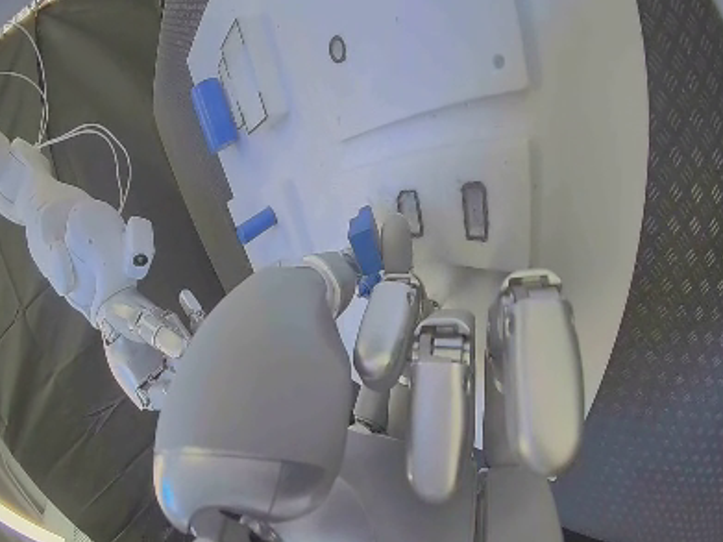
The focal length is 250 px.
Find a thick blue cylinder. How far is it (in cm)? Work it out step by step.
Location: (211, 117)
Endpoints: (203, 82), (226, 147)
Span in pixels = sqrt((226 - 203)**2 + (147 - 82)**2) = 69 px
Actual span ~ 6.1 cm
Distance = focal length * actual span / span in pixels = 250 * 6.1 / 69 = 22.1 cm
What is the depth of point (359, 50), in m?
0.105
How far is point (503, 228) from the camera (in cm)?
10.0
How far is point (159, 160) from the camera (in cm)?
78.9
